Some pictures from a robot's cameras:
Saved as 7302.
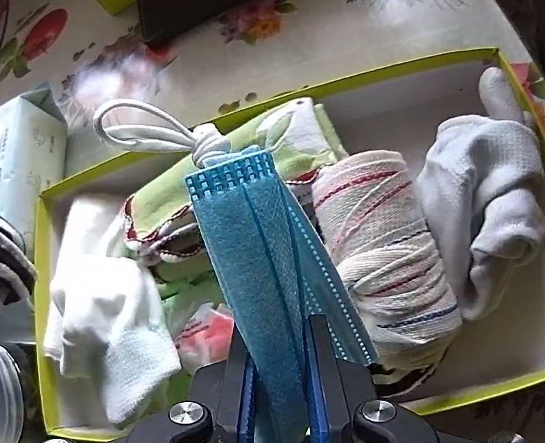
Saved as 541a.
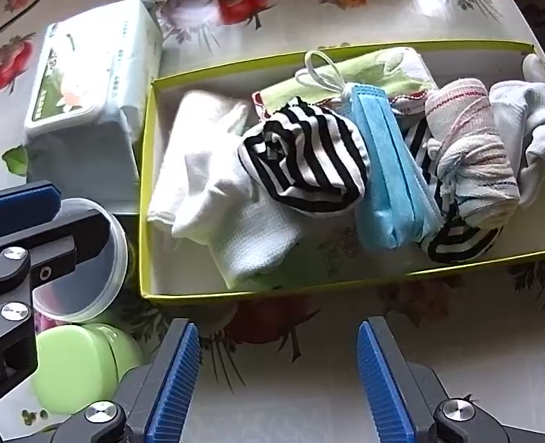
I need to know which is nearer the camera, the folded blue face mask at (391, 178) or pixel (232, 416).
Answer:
The folded blue face mask at (391, 178) is closer.
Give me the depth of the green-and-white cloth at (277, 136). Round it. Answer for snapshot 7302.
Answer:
Around 19 centimeters.
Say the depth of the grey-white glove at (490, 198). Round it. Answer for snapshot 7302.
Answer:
Maybe 15 centimeters.
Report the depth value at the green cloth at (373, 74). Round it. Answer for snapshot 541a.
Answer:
It's about 25 centimeters away.
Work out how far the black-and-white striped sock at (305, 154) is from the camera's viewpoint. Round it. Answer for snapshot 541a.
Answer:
It's 20 centimeters away.
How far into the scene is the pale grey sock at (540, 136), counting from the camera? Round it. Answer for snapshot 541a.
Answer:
Looks like 21 centimeters.
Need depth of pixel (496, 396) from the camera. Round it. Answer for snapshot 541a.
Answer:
Looks like 22 centimeters.
